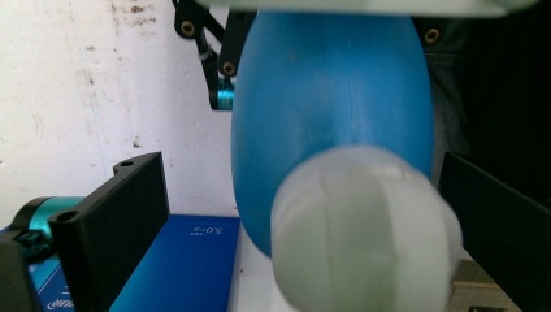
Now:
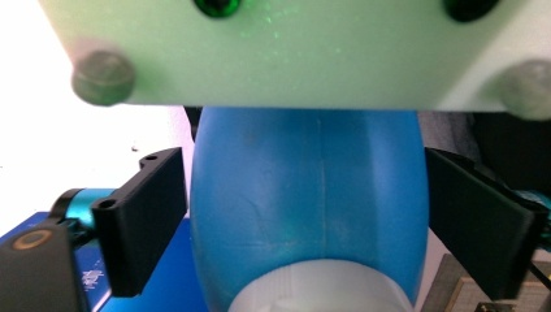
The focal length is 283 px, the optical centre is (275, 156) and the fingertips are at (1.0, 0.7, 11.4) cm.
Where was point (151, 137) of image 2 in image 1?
[152, 133]
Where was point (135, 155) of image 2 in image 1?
[136, 151]
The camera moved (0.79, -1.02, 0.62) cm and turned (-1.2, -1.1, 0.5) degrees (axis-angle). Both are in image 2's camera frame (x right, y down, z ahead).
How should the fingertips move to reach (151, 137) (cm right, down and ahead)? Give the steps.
Same point in image 1: (152, 133)
Lens distortion: small
Without the rotation = (152, 133) rotated by (1.2, 1.1, -0.5) degrees = (158, 128)
Parallax in y = 128 − 137 = -9 px, too small to triangulate
Depth by eye ≈ 30.0 cm
Right of the camera = (x − centre x) × depth ÷ focal length = (151 − 275) × 30.0 ÷ 283 = -13.1 cm
Down from the camera = (y − centre y) × depth ÷ focal length = (137 − 156) × 30.0 ÷ 283 = -2.0 cm
From the fingertips = (right, down, depth) − fingertips = (-13.1, -2.0, 30.0) − (1.0, 0.7, 11.4) = (-14.1, -2.7, 18.6) cm
Between the fingers? no
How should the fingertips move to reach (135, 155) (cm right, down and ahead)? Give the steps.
Same point in image 1: (136, 151)
Lens distortion: small
Without the rotation = (136, 151) rotated by (1.2, 1.1, -0.5) degrees = (143, 146)
Parallax in y = 146 − 155 = -9 px, too small to triangulate
Depth by eye ≈ 30.8 cm
Right of the camera = (x − centre x) × depth ÷ focal length = (135 − 275) × 30.8 ÷ 283 = -15.2 cm
Down from the camera = (y − centre y) × depth ÷ focal length = (155 − 156) × 30.8 ÷ 283 = -0.1 cm
From the fingertips = (right, down, depth) − fingertips = (-15.2, -0.1, 30.8) − (1.0, 0.7, 11.4) = (-16.2, -0.8, 19.4) cm
Between the fingers? no
